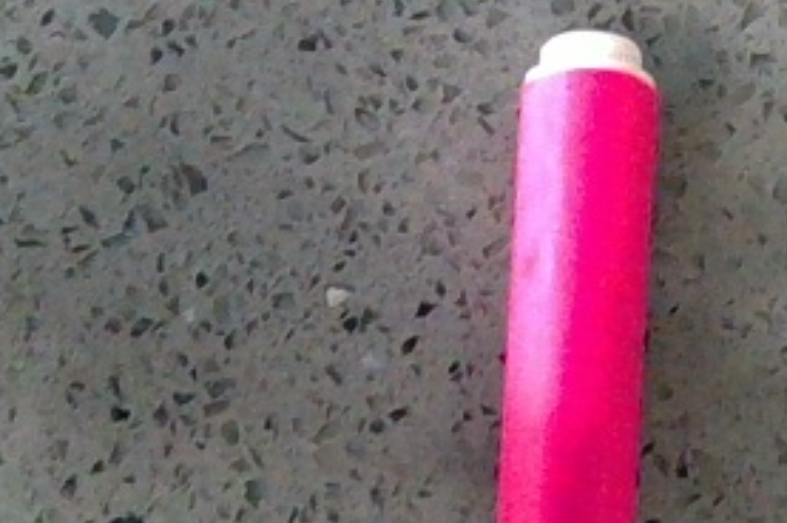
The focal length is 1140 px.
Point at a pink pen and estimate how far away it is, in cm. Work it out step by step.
Pixel: (572, 410)
Edge pixels: (502, 499), (635, 507)
Apparent size = √((635 − 502)² + (507 − 499)²) = 133 px
Real size ≈ 1.4 cm
Distance = focal length × real size ÷ apparent size = 1140 × 1.4 ÷ 133 = 12.0 cm
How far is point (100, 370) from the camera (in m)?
0.137
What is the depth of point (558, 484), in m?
0.118
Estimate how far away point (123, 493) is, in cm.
13.5
